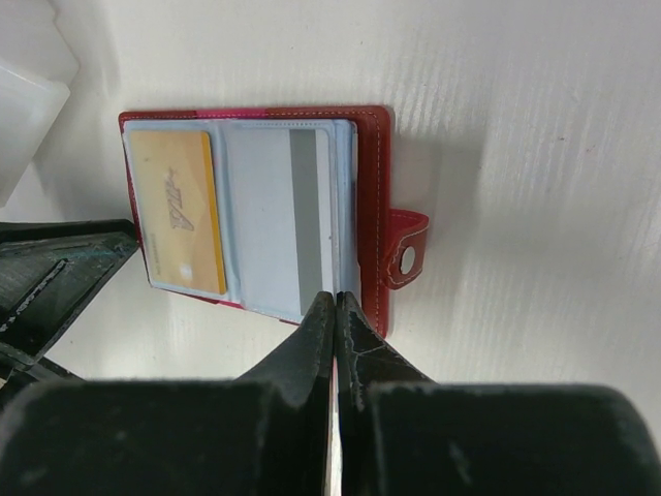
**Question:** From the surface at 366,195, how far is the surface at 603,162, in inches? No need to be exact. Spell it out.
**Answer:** Three inches.

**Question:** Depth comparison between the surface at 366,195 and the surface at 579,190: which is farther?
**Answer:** The surface at 366,195.

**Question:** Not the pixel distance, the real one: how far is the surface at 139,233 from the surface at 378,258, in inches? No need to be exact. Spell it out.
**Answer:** Six inches.

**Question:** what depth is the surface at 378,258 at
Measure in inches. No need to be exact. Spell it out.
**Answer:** Seven inches.

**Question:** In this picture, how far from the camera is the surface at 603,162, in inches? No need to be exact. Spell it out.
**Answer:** Six inches.

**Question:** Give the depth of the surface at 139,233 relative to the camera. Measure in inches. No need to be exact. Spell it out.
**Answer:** Ten inches.

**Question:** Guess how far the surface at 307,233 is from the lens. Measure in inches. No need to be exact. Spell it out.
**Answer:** Eight inches.

